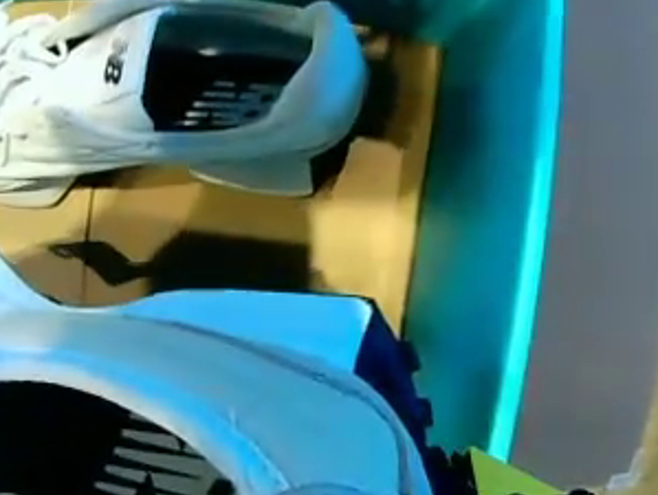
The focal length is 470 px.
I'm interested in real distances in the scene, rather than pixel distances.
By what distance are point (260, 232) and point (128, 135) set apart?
0.395 feet

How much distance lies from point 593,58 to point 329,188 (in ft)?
0.761

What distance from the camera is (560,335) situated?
30.8cm

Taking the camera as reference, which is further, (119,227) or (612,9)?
(612,9)

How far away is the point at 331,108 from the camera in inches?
7.25

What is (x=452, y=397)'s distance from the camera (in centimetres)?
19.9

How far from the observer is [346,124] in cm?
20.7

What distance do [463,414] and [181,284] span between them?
18.2cm

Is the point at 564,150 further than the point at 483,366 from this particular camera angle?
Yes

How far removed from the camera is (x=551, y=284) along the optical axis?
1.004 feet

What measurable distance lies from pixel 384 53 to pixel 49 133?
0.205 m

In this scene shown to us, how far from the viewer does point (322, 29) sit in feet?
0.523

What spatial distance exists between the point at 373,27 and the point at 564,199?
0.596 ft

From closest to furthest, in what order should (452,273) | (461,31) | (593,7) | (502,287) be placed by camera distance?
(502,287)
(452,273)
(461,31)
(593,7)

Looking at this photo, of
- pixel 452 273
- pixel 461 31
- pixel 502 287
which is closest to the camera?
pixel 502 287

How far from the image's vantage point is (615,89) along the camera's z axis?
0.303 m

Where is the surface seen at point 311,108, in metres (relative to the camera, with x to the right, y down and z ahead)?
(-0.008, -0.054, 0.177)

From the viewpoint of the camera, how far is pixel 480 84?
21.3cm

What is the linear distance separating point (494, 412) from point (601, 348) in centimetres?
21.7

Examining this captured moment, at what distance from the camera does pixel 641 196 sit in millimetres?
310

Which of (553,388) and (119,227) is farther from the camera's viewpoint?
(553,388)

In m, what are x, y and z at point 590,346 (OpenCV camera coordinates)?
(0.199, 0.077, 0.312)

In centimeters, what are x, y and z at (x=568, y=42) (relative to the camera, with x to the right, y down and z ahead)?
(17.5, -16.2, 29.8)
